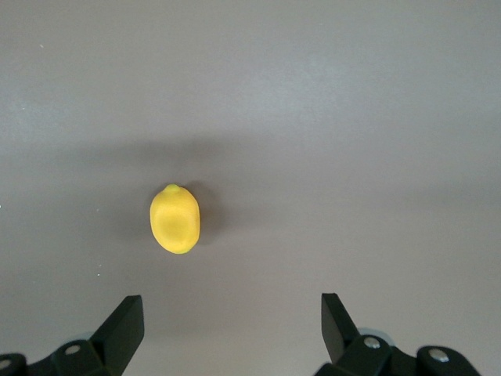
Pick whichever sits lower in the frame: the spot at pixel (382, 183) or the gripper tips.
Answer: the gripper tips
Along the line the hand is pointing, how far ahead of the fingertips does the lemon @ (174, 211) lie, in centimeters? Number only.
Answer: 20.2
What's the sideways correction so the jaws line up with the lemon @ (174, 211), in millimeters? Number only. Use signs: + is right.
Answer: -80
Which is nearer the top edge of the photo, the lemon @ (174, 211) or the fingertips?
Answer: the lemon @ (174, 211)
